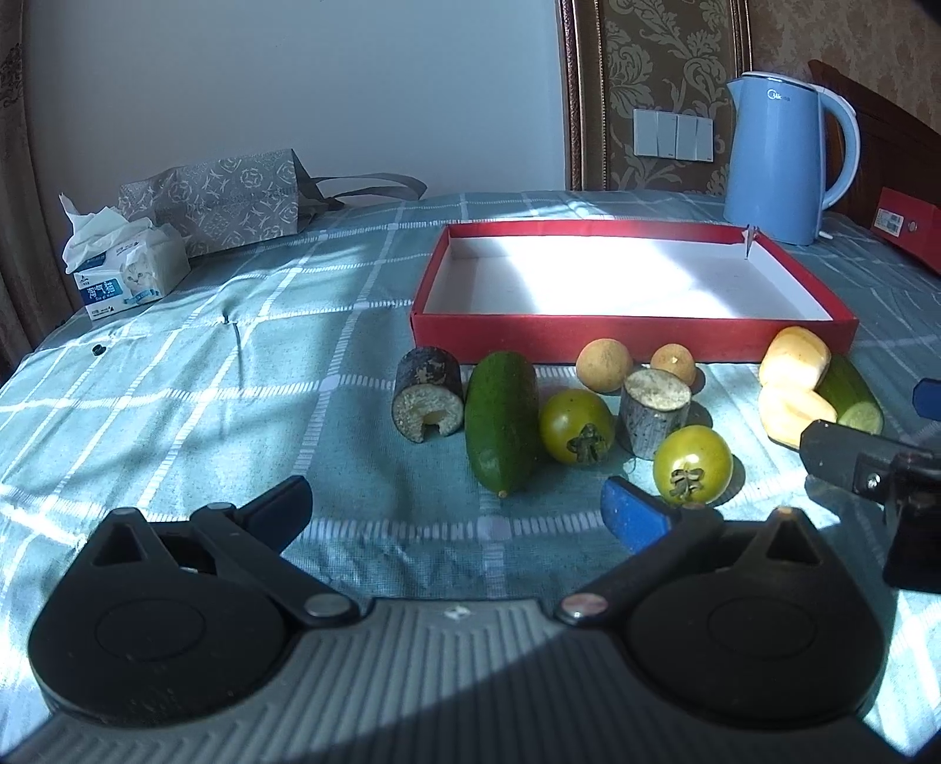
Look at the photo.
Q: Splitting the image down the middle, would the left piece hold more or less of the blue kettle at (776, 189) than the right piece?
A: Less
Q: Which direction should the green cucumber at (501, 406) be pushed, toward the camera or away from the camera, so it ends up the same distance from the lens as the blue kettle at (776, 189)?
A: Away from the camera
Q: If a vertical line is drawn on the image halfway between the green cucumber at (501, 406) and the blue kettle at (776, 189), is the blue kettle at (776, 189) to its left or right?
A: Right
